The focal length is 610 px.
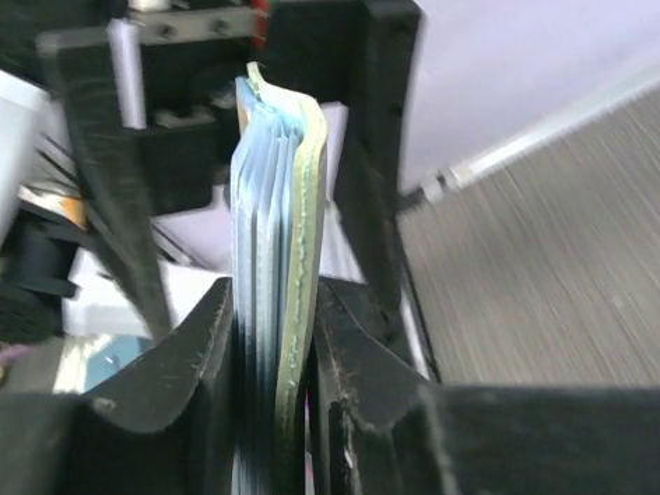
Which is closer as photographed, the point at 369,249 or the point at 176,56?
the point at 176,56

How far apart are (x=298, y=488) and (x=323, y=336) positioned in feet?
0.099

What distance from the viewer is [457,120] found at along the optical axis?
76.6 cm

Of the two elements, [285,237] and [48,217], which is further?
[48,217]

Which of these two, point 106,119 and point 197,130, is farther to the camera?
point 197,130

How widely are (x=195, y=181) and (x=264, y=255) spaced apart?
166 mm

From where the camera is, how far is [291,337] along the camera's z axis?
4.05 inches

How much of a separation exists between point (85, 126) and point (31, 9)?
11.5cm

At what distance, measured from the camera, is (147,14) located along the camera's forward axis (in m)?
0.203

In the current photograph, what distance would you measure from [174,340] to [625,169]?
60.2cm

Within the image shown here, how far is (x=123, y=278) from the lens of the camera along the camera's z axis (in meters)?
0.237

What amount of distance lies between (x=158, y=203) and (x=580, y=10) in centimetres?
59.9

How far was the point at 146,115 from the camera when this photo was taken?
0.228m

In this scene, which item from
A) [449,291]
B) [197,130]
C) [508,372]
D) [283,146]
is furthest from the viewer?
[449,291]

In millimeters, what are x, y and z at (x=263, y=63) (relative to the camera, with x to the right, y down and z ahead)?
(-25, -69, 224)

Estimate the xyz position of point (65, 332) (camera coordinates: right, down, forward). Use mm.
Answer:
(-204, 65, 453)

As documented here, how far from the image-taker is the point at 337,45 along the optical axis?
23.0 centimetres

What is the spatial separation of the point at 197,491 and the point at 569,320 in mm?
534

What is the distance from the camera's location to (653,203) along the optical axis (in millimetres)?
570

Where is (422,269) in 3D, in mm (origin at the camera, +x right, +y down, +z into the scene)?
(100, 23, 674)

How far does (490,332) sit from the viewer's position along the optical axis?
23.07 inches

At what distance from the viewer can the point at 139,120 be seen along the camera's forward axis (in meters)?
0.228

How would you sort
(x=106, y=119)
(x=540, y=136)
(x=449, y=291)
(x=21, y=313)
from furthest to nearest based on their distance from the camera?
(x=540, y=136) → (x=449, y=291) → (x=21, y=313) → (x=106, y=119)
